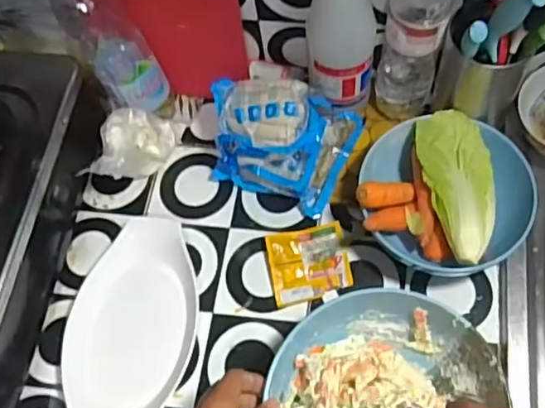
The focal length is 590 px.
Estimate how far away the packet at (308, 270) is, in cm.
64.0
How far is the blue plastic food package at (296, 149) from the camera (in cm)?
65.7
